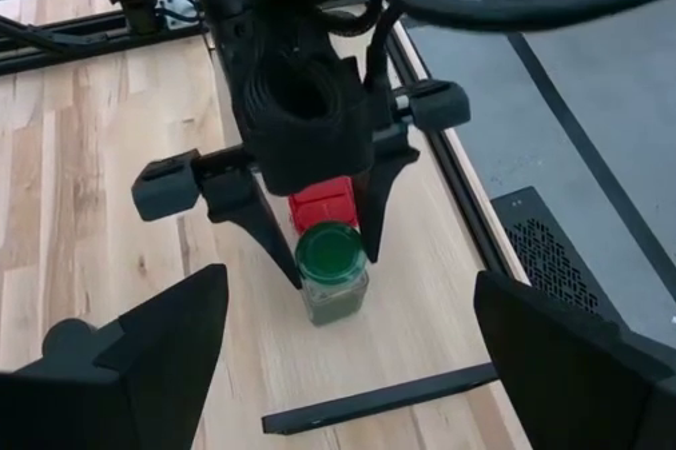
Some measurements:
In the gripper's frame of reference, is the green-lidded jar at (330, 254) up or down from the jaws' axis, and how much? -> 63 millimeters down.
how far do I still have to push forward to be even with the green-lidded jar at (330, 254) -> 150 millimeters.
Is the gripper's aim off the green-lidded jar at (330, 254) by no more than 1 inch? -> Nope.
